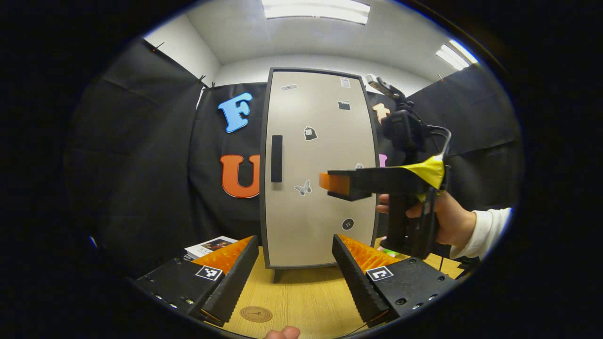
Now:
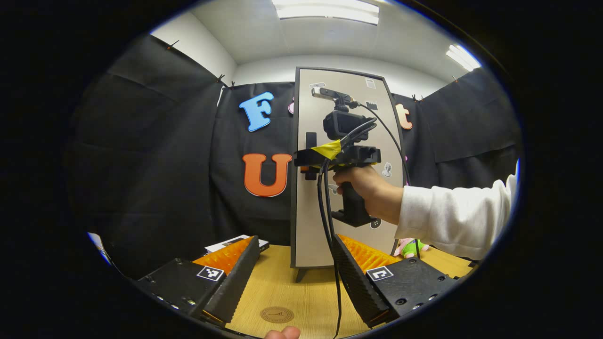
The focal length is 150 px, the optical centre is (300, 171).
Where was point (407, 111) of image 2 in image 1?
[388, 110]
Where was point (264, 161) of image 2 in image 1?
[241, 162]
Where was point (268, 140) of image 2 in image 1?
[246, 141]
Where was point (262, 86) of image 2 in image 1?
[242, 86]
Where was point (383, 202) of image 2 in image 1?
moved
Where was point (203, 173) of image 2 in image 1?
[183, 175]
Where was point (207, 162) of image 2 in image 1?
[186, 163]
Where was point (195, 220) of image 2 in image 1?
[177, 221]
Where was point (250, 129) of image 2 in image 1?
[228, 130]
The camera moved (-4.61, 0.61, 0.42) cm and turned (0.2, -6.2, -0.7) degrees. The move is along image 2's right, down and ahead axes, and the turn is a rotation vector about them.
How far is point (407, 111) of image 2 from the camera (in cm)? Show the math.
Match in image 1: (388, 110)
Lens distortion: too large to triangulate
Depth by eye ≈ 92.3 cm
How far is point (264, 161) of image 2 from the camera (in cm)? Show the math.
Match in image 1: (241, 162)
Lens distortion: small
Corrected for the turn = (241, 162) rotated by (-0.2, 6.2, 0.7) degrees = (259, 162)
Parallax in x = 259 − 264 = -5 px, too small to triangulate
Depth by eye ≈ 88.6 cm
